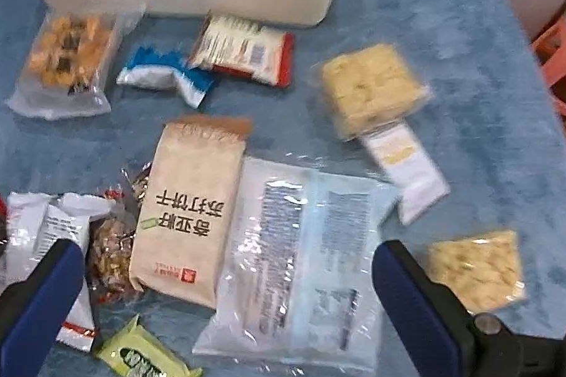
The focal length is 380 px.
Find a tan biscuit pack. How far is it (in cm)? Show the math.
Pixel: (190, 206)
Opposite edges: (169, 296), (206, 116)
Size in pixels = sqrt((206 - 169)^2 + (296 - 116)^2) = 184 px
Real size: about 12.6 cm
Distance = focal length * real size / size in pixels = 380 * 12.6 / 184 = 26.0 cm
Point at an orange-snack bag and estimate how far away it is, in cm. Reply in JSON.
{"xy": [68, 55], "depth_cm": 31.2}
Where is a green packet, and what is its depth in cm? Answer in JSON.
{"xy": [149, 359], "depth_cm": 23.0}
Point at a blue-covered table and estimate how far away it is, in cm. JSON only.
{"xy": [477, 5], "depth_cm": 36.5}
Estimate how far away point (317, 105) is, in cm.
32.0
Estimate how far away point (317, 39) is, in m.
0.35
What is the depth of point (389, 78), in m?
0.28
